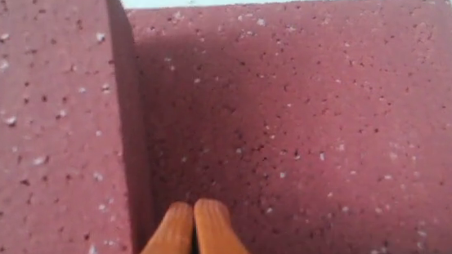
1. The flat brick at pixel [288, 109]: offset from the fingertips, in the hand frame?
right 39 millimetres, up 19 millimetres, forward 57 millimetres
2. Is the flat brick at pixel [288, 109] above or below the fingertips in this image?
above
